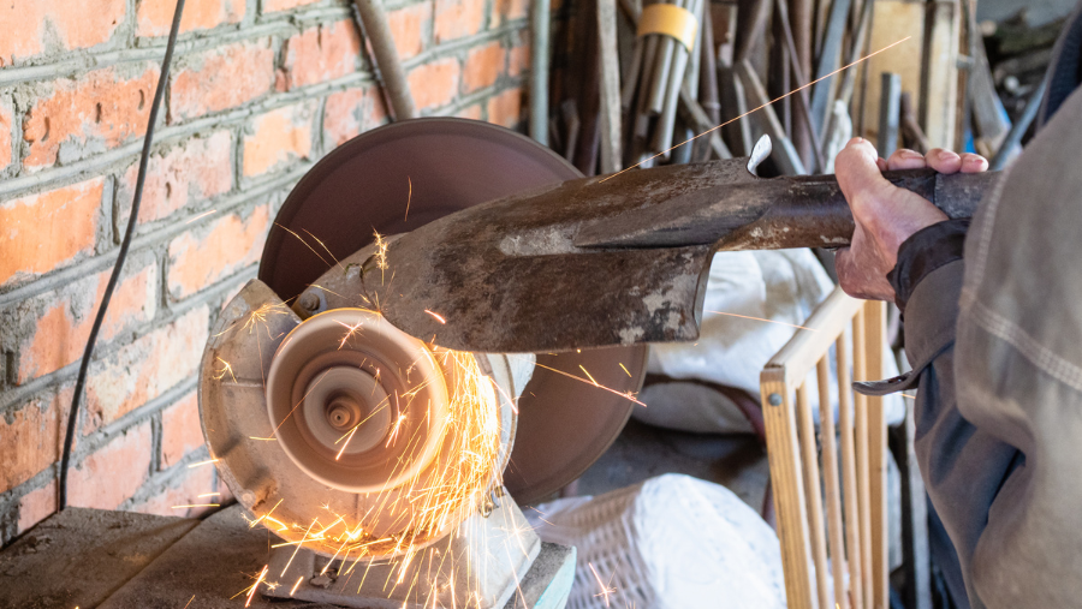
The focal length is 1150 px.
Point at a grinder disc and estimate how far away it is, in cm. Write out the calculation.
Pixel: (421, 197)
Edges: (345, 143), (608, 442)
Apparent size = √((608 − 345)² + (442 − 143)²) = 398 px
Real size ≈ 37.2 cm
Distance from the camera = focal length × real size ÷ apparent size = 1150 × 37.2 ÷ 398 = 107.5 cm
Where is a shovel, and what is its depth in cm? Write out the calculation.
Pixel: (601, 254)
Edges: (308, 311), (996, 177)
Apparent size = √((996 − 308)² + (311 − 177)²) = 701 px
Real size ≈ 52.0 cm
Distance from the camera = focal length × real size ÷ apparent size = 1150 × 52.0 ÷ 701 = 85.3 cm
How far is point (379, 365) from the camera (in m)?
0.905
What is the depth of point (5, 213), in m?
0.985
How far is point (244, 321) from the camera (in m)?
0.936
